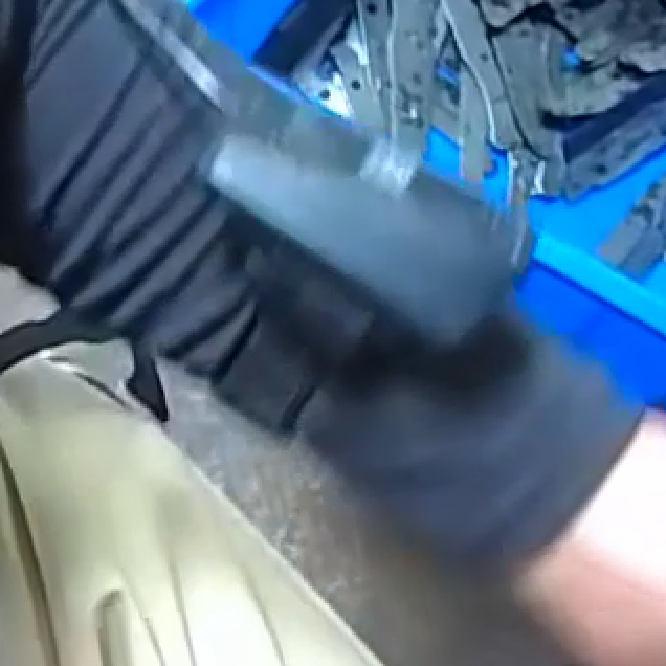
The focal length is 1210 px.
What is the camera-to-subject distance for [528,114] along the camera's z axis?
0.681 meters

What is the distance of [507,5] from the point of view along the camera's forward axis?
0.688 meters

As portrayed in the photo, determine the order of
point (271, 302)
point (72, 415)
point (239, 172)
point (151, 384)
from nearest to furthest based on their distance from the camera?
point (239, 172) < point (271, 302) < point (72, 415) < point (151, 384)

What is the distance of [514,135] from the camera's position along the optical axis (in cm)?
67.8

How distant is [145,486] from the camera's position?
466 mm

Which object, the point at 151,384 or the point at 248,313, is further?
the point at 151,384

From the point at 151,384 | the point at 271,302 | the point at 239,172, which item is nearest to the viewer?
the point at 239,172

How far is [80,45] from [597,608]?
0.181 meters

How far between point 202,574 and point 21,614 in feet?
0.264

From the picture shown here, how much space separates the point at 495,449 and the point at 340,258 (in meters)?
0.064

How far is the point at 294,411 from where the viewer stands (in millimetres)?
304

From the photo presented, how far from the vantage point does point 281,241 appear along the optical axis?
26.4 cm

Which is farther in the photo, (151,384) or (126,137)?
(151,384)

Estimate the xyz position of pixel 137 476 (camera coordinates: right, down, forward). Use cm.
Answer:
(-7.5, 5.3, 46.7)

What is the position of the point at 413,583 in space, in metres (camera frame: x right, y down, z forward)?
(0.077, 0.240, 1.240)

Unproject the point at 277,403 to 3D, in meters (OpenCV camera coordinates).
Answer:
(-0.014, 0.017, 0.303)

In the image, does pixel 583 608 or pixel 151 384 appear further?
pixel 151 384

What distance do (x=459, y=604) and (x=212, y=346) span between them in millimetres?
982

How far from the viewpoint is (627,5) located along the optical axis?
0.702m

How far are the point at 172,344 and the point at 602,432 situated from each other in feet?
0.342

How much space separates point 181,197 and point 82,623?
177 millimetres

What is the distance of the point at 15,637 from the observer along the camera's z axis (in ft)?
1.269

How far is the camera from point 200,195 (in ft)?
0.940
